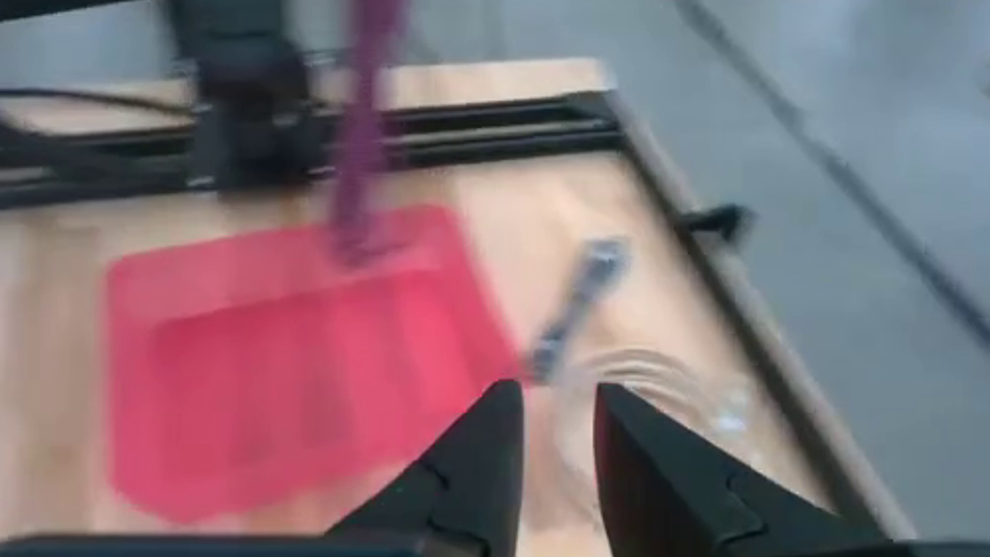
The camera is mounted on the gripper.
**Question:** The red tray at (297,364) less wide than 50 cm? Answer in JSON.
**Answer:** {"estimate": true}

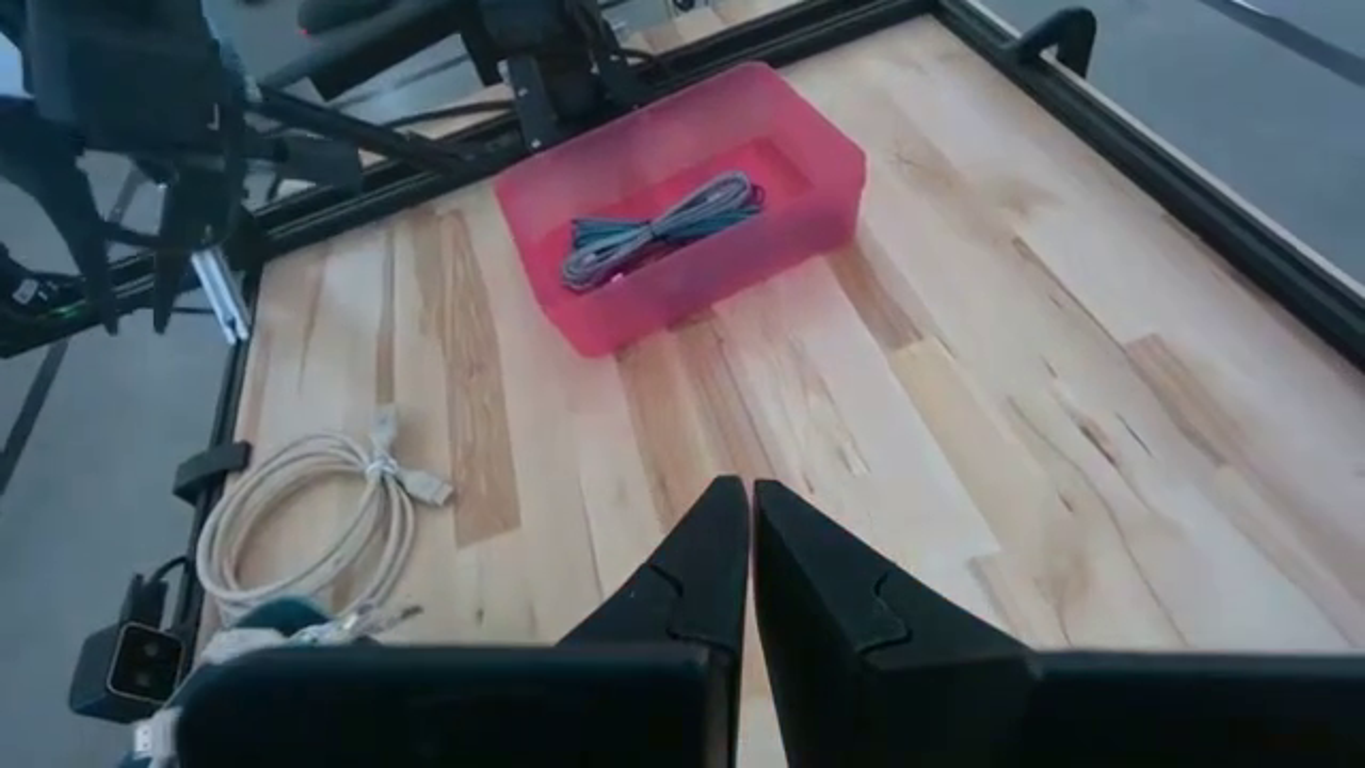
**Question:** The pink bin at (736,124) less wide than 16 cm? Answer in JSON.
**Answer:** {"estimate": false}

